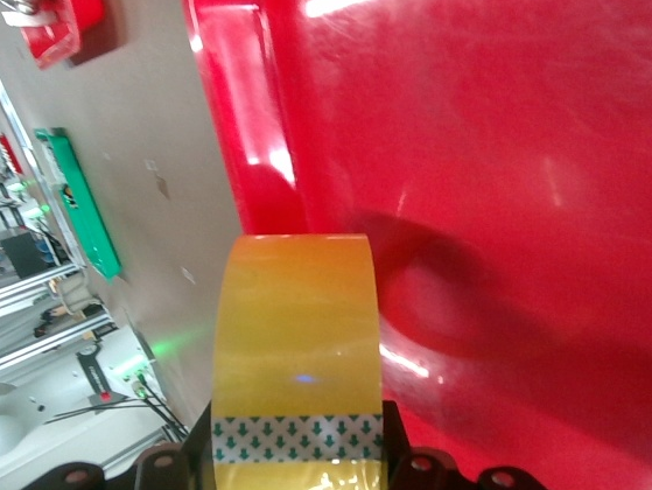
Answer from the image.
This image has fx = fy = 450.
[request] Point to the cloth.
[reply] I can't find the cloth in this picture.
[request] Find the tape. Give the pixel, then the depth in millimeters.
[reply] 296,329, 132 millimetres
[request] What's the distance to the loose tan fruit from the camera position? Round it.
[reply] I'd need a view that shows the loose tan fruit, and this one doesn't.
